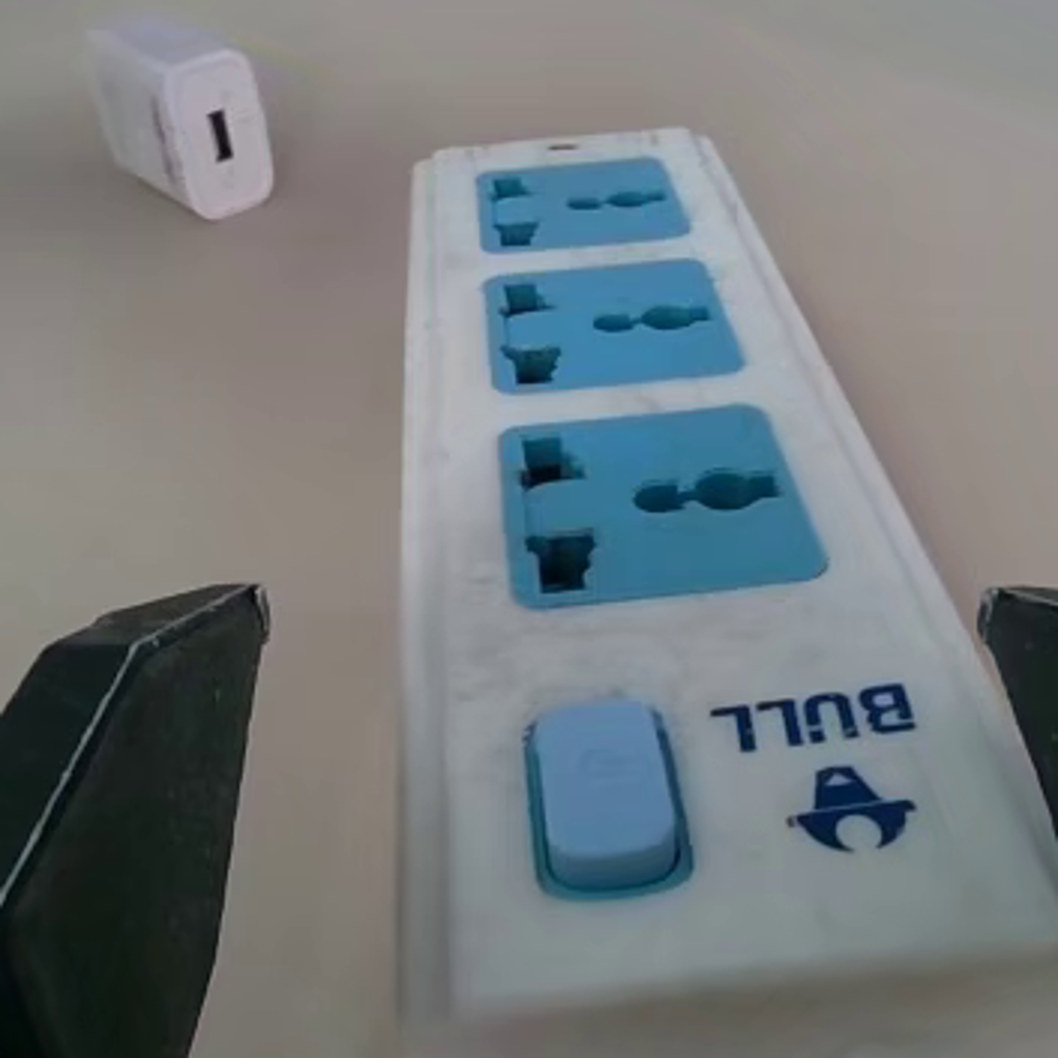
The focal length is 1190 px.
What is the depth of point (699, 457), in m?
0.138
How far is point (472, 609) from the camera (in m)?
0.120
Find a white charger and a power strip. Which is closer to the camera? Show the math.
White charger: pixel (184, 118), depth ≈ 26.9 cm
Power strip: pixel (636, 558), depth ≈ 12.5 cm
Compare the depths: 12.5 < 26.9
Closer: power strip
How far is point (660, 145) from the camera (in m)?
0.221
